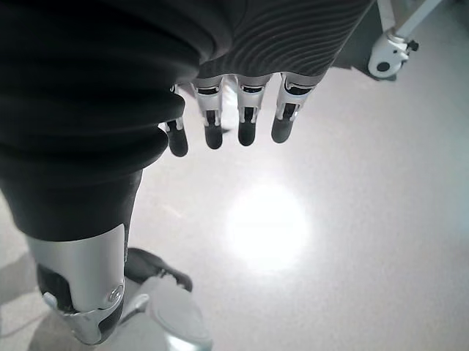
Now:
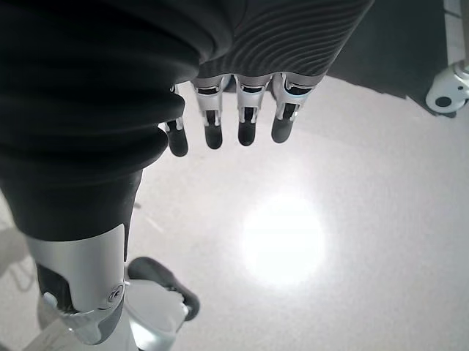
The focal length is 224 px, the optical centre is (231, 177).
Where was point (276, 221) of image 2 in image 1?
[252, 194]
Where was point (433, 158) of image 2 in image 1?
[382, 118]
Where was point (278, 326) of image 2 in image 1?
[269, 288]
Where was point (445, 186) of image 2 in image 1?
[395, 140]
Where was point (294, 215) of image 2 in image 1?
[268, 186]
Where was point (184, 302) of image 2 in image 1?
[177, 282]
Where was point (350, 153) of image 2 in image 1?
[310, 123]
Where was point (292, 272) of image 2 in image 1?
[273, 237]
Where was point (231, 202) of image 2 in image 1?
[208, 183]
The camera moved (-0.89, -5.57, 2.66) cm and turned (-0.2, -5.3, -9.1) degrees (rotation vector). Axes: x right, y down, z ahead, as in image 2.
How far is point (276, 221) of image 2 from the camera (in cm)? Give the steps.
Match in image 1: (252, 194)
Lens distortion: small
Without the rotation = (252, 194) rotated by (0.2, 5.3, 9.1) degrees = (270, 198)
Shift in y = 198 - 221 = -23 px
Pixels from centre = 198 - 177 = 21 px
Depth = (focal length × move down - pixels from centre × move ahead) / shift = (224 × (-5.57) - 21 × 2.66) / (-23) = (-1247.68 - 55.86) / (-23) = -1303.54 / (-23) = 56.7 cm
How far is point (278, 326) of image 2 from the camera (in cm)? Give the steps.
Match in image 1: (269, 288)
Lens distortion: small
Without the rotation = (269, 288) rotated by (0.2, 5.3, 9.1) degrees = (272, 295)
Shift in y = 295 - 326 = -31 px
Pixels from centre = 295 - 177 = 118 px
Depth = (focal length × move down - pixels from centre × move ahead) / shift = (224 × (-5.57) - 118 × 2.66) / (-31) = (-1247.68 - 313.88) / (-31) = -1561.56 / (-31) = 50.4 cm
